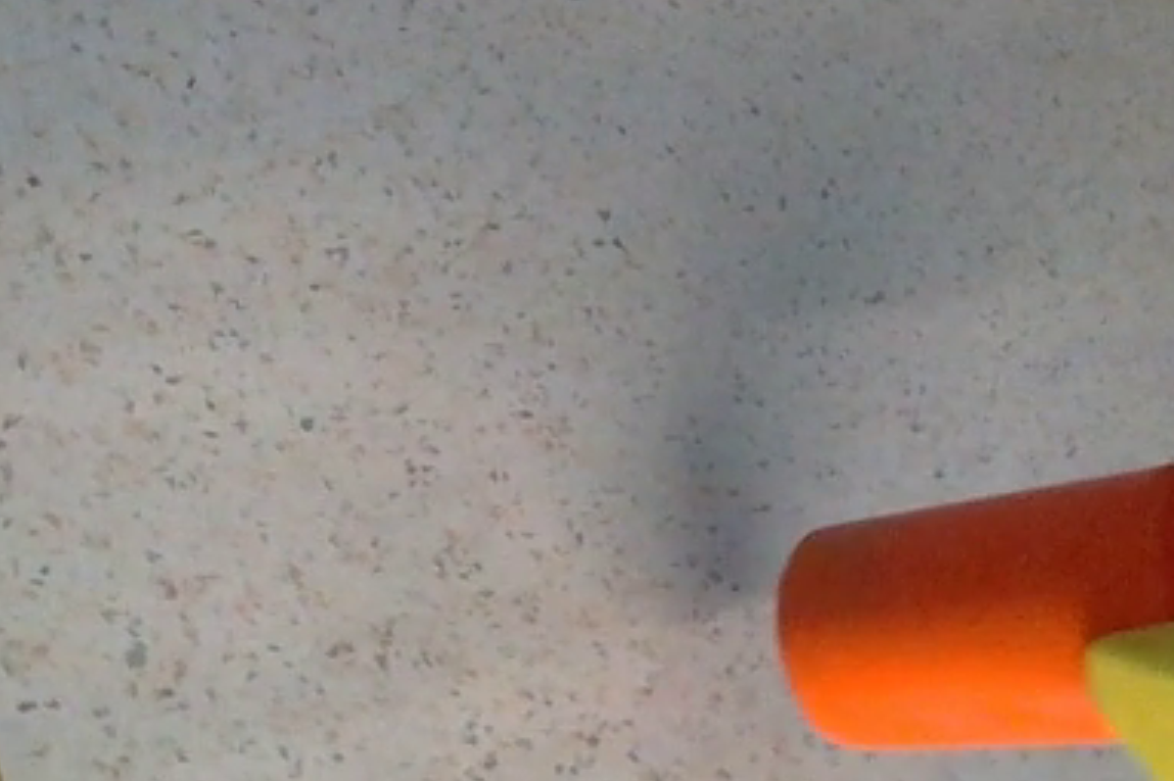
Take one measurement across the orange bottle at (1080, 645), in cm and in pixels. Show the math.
Physical size ≈ 4.9 cm
Edge pixels: (1052, 489), (1098, 743)
Apparent size = √((1098 − 1052)² + (743 − 489)²) = 258 px
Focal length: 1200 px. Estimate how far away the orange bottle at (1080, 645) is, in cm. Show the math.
Depth = focal length × physical size / apparent size = 1200 × 4.9 / 258 = 22.8 cm
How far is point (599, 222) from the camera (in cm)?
34.0
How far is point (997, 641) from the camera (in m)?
0.231
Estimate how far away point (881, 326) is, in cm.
39.3
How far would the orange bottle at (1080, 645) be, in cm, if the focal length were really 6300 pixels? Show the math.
Depth = focal length × physical size / apparent size = 6300 × 4.9 / 258 = 119.7 cm
